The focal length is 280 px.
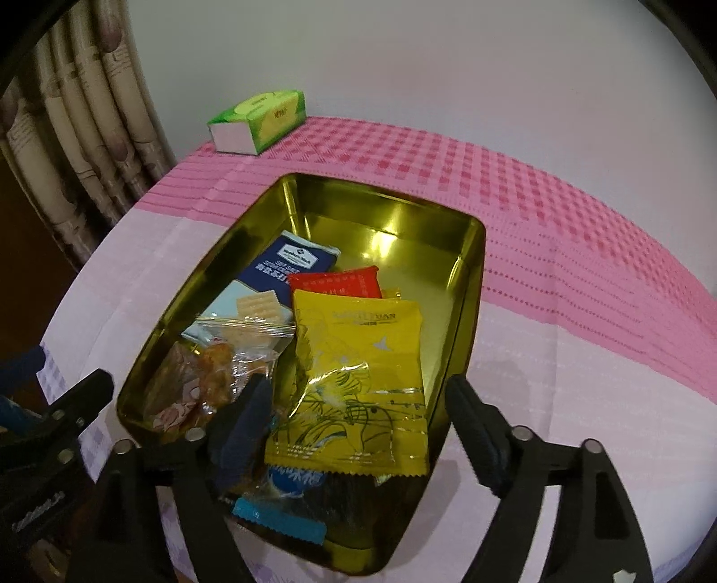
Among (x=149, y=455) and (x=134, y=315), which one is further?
(x=134, y=315)

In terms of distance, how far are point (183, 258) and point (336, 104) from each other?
1.158 feet

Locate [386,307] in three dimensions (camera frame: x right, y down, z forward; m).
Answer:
(0.016, 0.001, 0.150)

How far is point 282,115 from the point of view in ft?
1.093

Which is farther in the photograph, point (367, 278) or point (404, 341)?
point (367, 278)

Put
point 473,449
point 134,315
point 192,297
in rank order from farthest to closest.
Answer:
point 134,315 > point 192,297 > point 473,449

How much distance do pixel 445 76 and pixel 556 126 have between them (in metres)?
0.180

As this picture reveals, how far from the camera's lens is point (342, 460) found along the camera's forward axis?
0.106 m

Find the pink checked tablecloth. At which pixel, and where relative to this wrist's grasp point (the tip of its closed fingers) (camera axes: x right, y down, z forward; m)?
(561, 250), offset (0.220, -0.095, 0.106)

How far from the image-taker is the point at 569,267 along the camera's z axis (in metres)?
0.224

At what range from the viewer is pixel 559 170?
31.1cm

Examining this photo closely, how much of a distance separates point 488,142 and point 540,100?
0.118 meters

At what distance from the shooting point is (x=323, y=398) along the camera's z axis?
113 mm

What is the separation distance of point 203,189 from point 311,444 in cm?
33.5

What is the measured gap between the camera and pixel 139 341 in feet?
0.617

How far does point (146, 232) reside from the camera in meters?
0.262

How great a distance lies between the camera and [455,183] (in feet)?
0.948

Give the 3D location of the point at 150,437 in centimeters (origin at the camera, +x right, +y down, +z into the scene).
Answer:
(-12.4, 8.0, 11.7)
